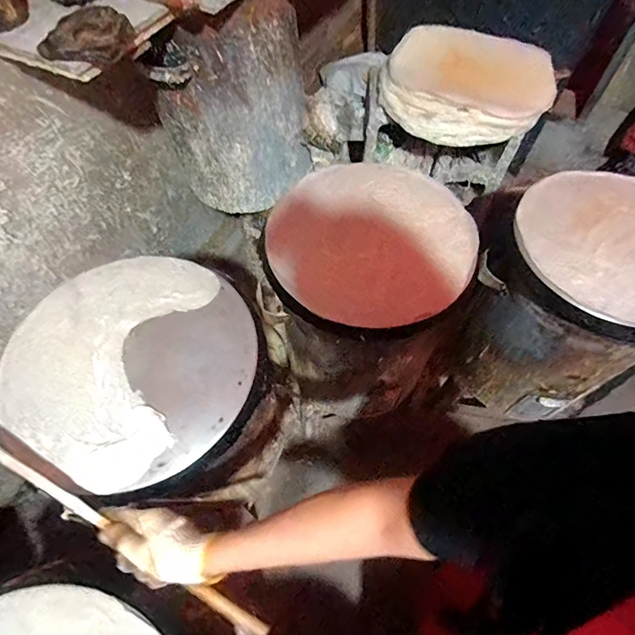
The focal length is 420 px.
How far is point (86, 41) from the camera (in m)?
0.645
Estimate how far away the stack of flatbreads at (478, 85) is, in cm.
98.7
